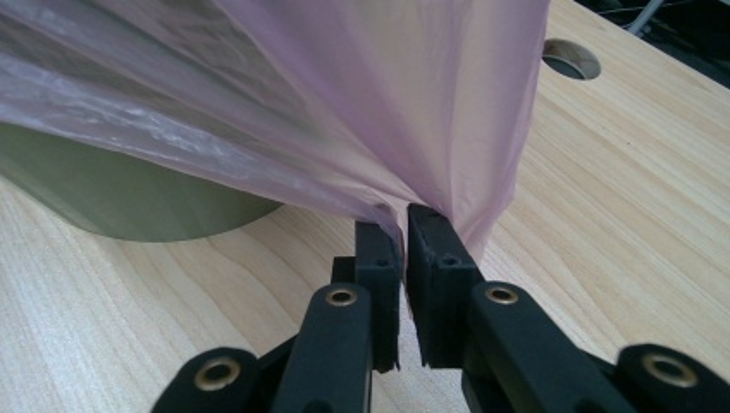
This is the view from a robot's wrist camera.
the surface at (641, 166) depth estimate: 0.233 m
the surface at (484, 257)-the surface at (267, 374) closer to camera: the surface at (267, 374)
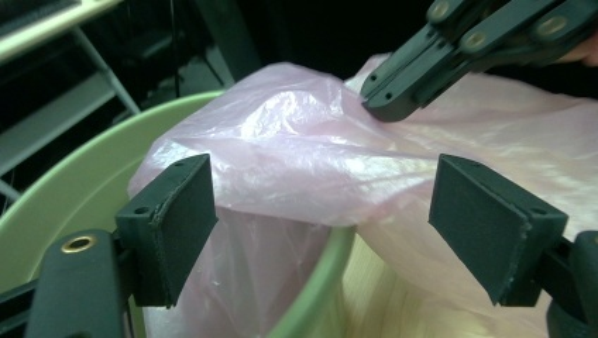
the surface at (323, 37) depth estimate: 1.165 m
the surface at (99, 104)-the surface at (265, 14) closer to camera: the surface at (265, 14)
